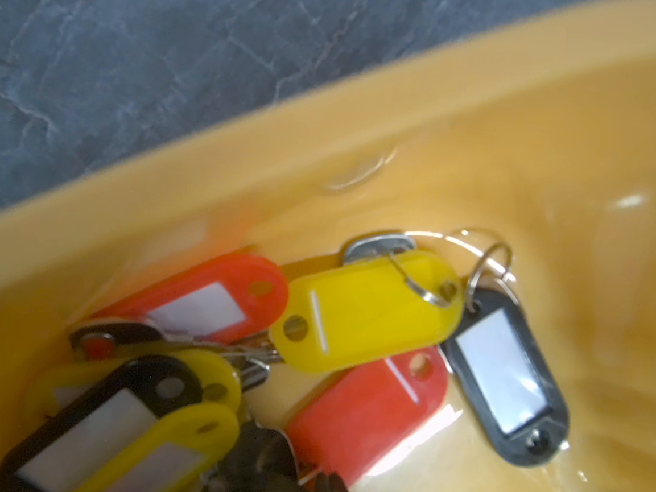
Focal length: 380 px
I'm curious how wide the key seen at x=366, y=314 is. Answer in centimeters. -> Approximately 2.3 centimeters
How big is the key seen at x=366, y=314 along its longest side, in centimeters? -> Approximately 4.9 centimeters
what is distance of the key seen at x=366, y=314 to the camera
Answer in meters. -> Approximately 0.092 meters
